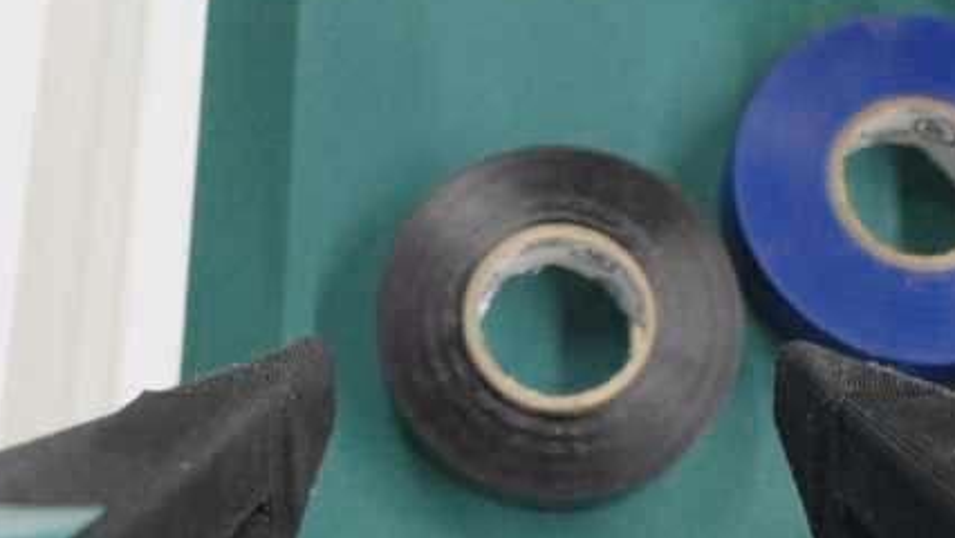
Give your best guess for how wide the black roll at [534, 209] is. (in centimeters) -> 6.9 cm
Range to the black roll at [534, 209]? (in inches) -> 11.0 in
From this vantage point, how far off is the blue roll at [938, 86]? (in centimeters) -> 29.3 cm
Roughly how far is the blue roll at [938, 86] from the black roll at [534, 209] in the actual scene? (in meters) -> 0.088 m
